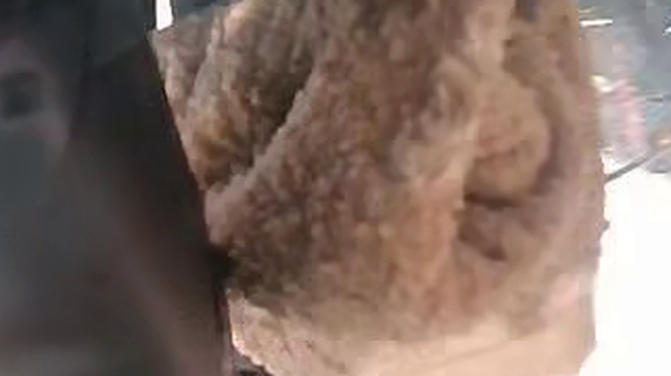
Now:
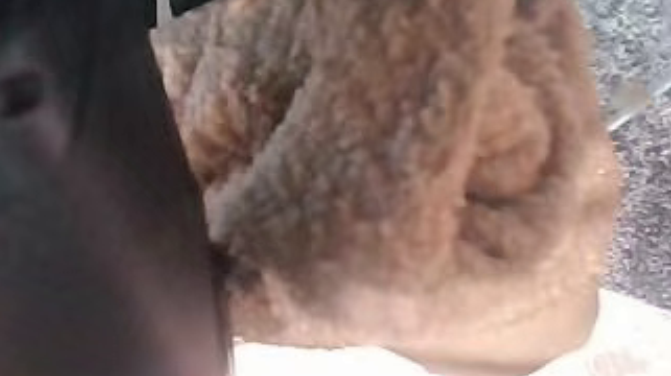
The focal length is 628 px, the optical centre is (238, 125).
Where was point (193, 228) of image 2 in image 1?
on the gripper
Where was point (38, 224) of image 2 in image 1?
on the gripper
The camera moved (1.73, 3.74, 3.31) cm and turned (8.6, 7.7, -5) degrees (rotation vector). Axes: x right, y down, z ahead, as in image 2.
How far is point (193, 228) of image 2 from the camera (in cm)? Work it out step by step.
In image 1: it moves with the camera, so can't triangulate
Depth by eye ≈ 8.5 cm
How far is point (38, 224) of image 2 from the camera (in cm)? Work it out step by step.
In image 1: it moves with the camera, so can't triangulate
Depth by eye ≈ 6.7 cm
